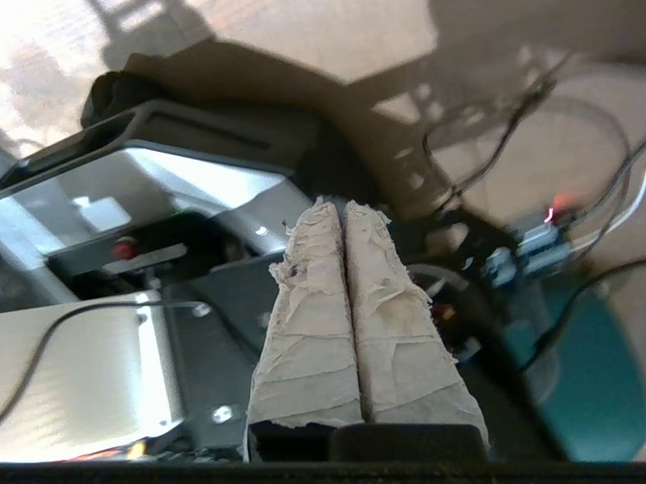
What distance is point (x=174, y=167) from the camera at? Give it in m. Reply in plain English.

From the lens, point (x=174, y=167) is about 0.402 m away.

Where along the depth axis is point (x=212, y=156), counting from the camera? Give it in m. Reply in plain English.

The distance between the camera and point (x=212, y=156) comes out to 0.398 m.

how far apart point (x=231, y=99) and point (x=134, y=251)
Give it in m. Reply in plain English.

The 3D distance between point (x=231, y=99) and point (x=134, y=251) comes to 0.249 m.

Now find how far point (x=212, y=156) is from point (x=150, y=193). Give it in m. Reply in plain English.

From point (x=150, y=193) to point (x=212, y=156) it is 0.082 m.

